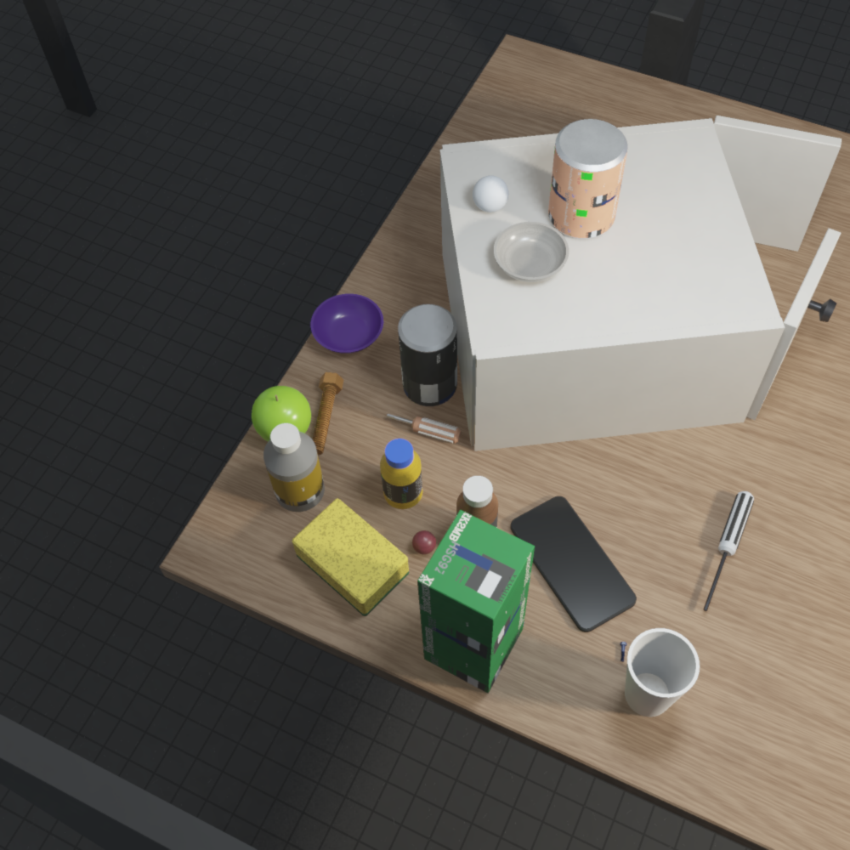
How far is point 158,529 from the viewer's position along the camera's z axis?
2.233 metres

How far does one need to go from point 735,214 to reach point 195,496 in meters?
1.420

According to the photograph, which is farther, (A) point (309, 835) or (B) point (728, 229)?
(A) point (309, 835)

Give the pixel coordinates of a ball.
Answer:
(490, 194)

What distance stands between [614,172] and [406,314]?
0.905ft

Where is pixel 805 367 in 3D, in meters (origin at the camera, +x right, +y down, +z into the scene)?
(0.461, -0.070, 1.299)

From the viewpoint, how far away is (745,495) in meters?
1.190

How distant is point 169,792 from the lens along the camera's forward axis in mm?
1955

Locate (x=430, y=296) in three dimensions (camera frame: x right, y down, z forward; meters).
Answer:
(0.007, -0.165, 1.372)

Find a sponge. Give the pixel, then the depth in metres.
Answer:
[351,557], 1.142 metres

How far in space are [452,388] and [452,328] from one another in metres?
0.101

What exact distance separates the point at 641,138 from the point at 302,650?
1.243 meters

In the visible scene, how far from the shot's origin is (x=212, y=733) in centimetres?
200.9

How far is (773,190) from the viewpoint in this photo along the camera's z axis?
131.6 centimetres

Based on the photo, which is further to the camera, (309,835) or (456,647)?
(309,835)

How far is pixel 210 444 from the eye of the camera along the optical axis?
91.99 inches

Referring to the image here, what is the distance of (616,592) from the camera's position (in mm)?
1147

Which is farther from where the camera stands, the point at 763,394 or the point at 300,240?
the point at 300,240

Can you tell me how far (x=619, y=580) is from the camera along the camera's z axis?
45.41 inches
